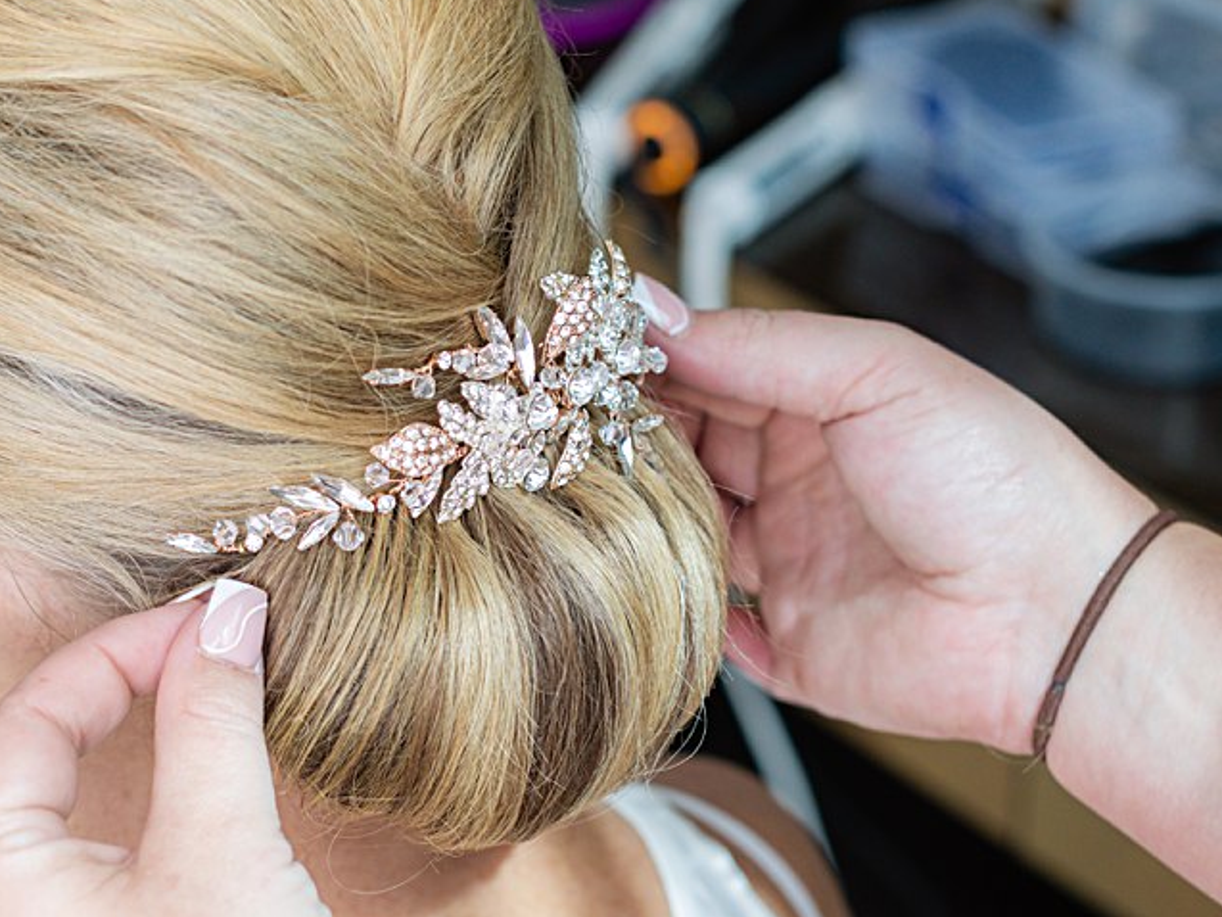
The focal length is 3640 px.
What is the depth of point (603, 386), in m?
0.79
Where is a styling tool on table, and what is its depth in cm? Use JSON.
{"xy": [676, 37], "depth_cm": 126.0}
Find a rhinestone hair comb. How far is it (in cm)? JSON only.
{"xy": [486, 421], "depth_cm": 77.2}
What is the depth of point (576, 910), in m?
0.85
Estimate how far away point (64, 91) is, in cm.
74.4
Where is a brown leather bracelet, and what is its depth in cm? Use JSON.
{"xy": [1090, 622], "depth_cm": 85.0}
